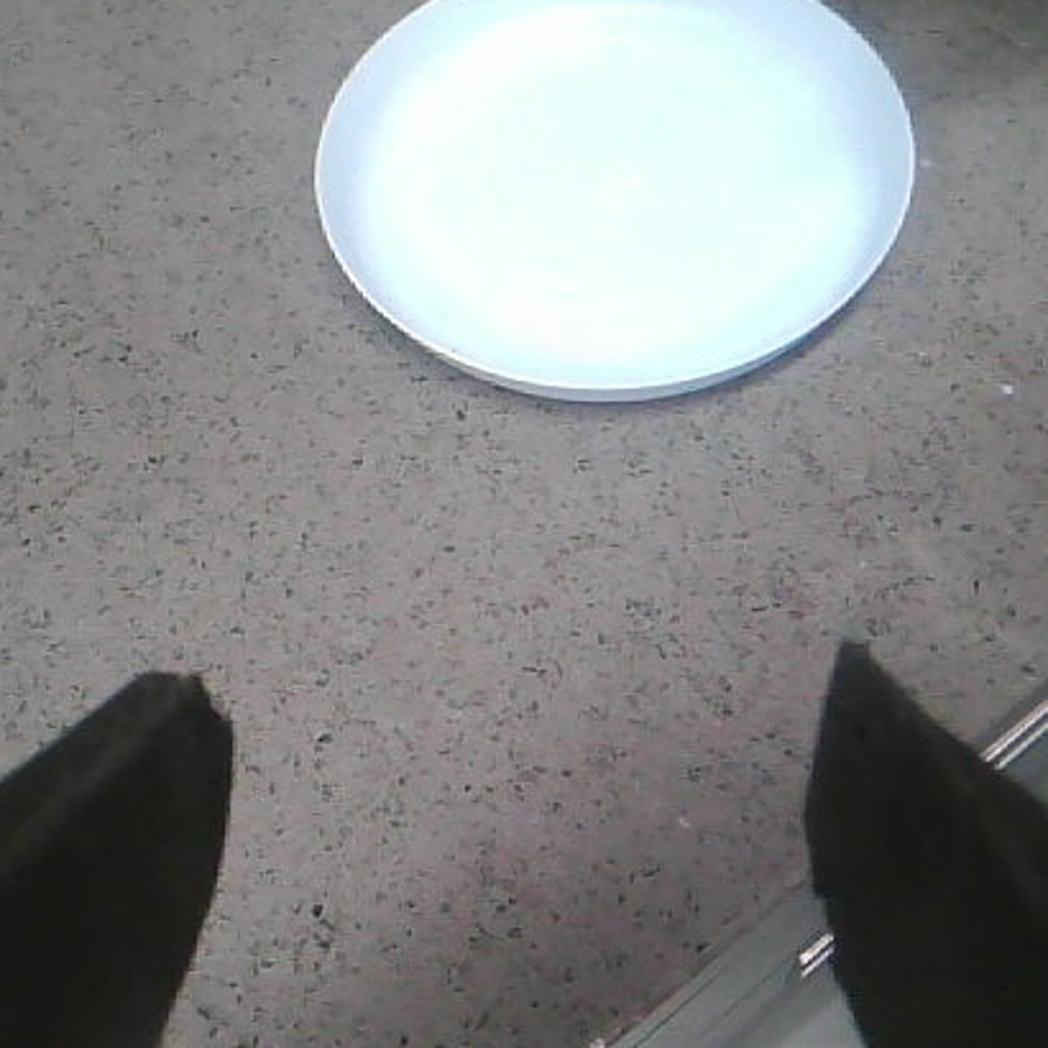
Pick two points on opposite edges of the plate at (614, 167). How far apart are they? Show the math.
Physical size: about 18.2 cm
Edges: (317, 204), (910, 145)
Apparent size = sqrt((910 - 317)^2 + (204 - 145)^2) = 596 px
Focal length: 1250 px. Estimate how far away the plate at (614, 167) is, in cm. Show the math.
Depth = focal length * physical size / apparent size = 1250 * 18.2 / 596 = 38.2 cm
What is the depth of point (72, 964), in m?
0.088
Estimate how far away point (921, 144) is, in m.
0.406
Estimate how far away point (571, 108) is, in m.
0.420
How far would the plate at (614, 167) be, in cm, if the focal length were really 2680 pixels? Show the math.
Depth = focal length * physical size / apparent size = 2680 * 18.2 / 596 = 81.8 cm
